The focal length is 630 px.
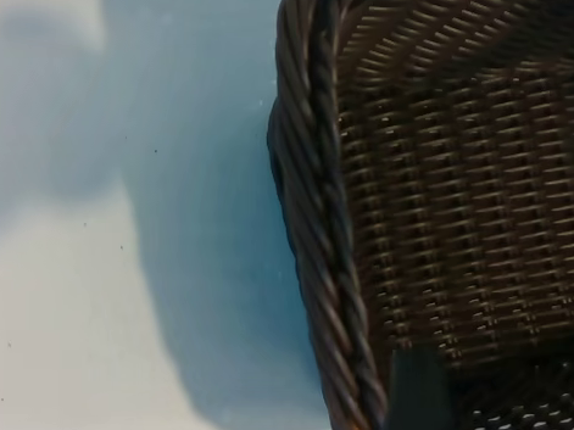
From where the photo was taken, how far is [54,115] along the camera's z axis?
0.429ft

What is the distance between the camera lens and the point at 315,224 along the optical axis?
10.5 cm

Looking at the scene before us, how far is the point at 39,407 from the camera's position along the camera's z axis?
13.0cm

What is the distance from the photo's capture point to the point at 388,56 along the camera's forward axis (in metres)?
0.131

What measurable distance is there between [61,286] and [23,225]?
1.4 centimetres

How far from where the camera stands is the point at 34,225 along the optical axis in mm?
129

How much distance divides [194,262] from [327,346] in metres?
0.043

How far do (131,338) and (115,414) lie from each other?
0.051ft

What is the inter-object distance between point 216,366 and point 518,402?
7.0 cm

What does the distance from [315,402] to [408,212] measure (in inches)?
1.90

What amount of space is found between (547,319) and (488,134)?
0.048 m

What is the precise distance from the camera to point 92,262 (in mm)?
132

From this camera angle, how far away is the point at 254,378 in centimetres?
14.2

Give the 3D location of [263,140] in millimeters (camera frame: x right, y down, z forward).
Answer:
(-5, -17, 145)

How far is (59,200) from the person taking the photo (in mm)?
131

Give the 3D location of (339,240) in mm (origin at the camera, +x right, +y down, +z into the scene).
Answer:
(9, 4, 106)

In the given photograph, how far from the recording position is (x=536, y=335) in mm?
153

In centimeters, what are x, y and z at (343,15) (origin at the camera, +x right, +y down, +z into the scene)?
(0.9, -3.4, 10.5)
